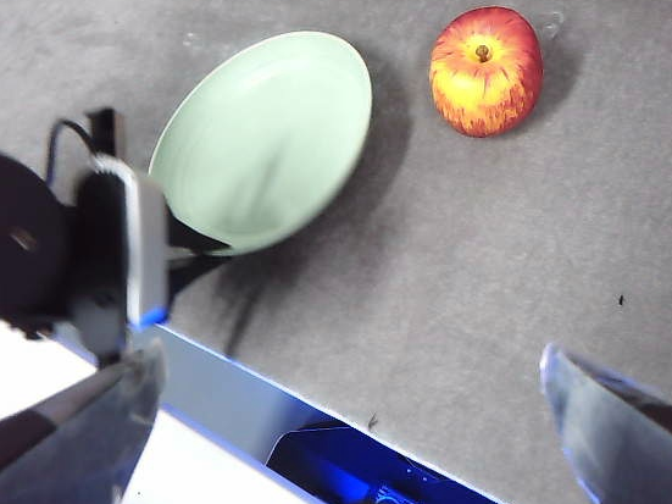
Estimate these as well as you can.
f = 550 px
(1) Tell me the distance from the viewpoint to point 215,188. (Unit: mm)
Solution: 455 millimetres.
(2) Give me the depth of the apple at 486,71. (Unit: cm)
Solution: 31.7 centimetres.
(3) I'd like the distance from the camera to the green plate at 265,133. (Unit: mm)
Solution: 455 millimetres.
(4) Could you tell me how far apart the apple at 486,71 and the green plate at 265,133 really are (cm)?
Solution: 20.0 centimetres.
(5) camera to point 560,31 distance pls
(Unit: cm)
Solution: 37.7 centimetres.
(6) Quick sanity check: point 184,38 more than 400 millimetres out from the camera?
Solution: Yes.
